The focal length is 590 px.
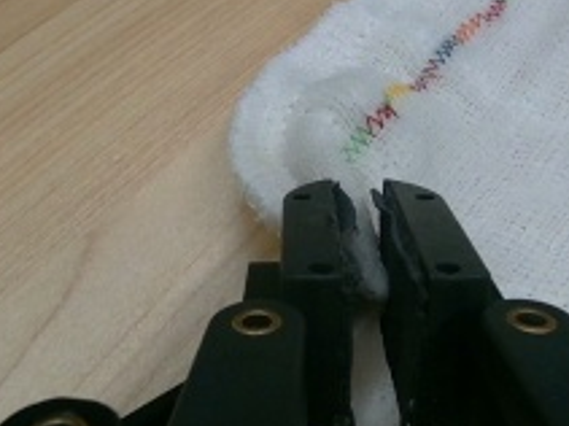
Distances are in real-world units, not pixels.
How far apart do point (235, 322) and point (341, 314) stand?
0.014m

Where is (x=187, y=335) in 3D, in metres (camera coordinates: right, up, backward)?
(-0.019, -0.024, -0.114)

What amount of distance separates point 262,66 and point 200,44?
0.017 meters

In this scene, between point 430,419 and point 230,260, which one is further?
point 230,260

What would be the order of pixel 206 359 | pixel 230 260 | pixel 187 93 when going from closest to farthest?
pixel 206 359 → pixel 230 260 → pixel 187 93

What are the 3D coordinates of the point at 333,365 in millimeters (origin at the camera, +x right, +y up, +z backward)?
(7, -22, -81)

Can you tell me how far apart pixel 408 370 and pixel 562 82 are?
0.092m

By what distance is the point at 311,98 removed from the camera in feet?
0.413

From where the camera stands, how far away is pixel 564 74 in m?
0.142

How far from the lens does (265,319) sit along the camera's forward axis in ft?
0.249

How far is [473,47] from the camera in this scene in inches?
5.72

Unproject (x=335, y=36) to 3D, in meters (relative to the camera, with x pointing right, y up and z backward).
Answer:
(0.012, 0.042, -0.142)

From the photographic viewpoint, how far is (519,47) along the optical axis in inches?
5.79

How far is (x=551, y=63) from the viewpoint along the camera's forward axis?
0.472 feet

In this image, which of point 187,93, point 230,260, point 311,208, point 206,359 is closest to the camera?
point 206,359

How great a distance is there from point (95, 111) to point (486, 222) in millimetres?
91

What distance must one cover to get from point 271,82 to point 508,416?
0.089 meters

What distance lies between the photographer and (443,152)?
12.4cm

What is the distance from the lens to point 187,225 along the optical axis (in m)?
0.126

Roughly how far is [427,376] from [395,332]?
1.1cm

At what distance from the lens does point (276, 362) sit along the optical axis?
67 millimetres

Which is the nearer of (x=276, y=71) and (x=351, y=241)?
(x=351, y=241)

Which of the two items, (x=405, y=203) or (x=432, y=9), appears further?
(x=432, y=9)
